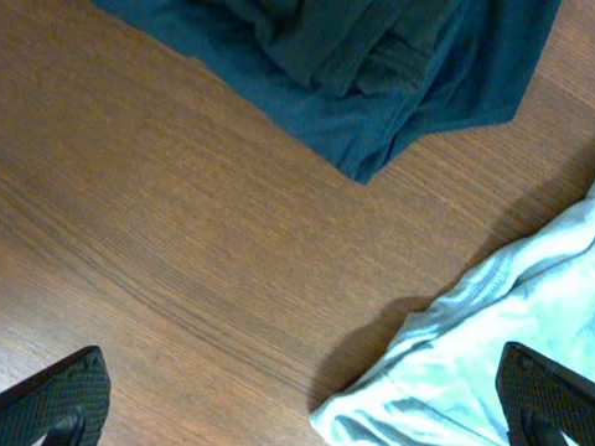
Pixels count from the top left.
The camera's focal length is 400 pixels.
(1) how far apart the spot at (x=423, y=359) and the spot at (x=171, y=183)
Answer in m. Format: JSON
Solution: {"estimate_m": 0.21}
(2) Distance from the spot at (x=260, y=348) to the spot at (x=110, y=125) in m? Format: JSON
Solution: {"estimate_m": 0.18}
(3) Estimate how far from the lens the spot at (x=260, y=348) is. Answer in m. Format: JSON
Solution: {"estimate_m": 0.28}
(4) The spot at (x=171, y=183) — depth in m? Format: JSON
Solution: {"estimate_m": 0.28}
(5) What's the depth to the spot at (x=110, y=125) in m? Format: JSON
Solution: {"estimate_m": 0.27}
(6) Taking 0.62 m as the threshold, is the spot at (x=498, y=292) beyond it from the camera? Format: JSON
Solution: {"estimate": false}
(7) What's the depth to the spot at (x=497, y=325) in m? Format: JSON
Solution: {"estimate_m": 0.26}
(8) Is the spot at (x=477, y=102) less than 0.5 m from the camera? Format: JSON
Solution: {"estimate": true}
